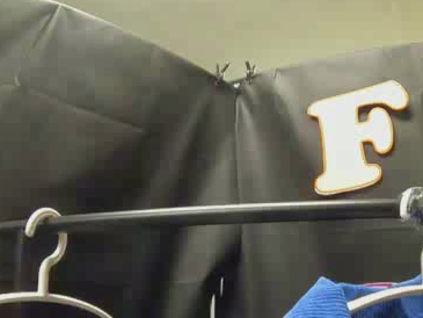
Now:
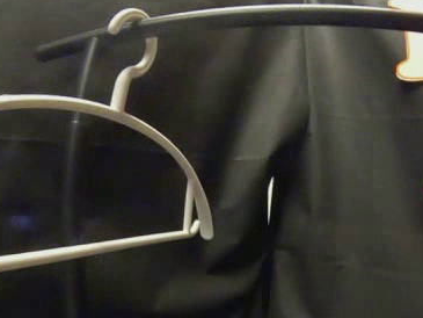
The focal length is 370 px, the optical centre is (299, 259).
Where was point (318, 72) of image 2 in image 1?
[248, 192]
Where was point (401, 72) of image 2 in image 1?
[319, 186]
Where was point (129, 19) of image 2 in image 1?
[42, 217]
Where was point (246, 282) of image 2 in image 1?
out of view
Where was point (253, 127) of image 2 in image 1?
[189, 252]
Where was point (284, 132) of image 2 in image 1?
[219, 254]
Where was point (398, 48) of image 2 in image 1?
[317, 159]
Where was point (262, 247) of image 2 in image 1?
out of view
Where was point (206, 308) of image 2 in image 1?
out of view
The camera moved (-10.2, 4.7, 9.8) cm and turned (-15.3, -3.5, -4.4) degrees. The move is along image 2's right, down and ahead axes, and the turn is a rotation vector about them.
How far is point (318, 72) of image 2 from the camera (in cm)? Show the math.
Same point in image 1: (248, 192)
Lens distortion: too large to triangulate
Depth ≈ 86.0 cm
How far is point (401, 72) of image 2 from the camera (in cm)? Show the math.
Same point in image 1: (319, 186)
Lens distortion: too large to triangulate
Depth ≈ 74.4 cm
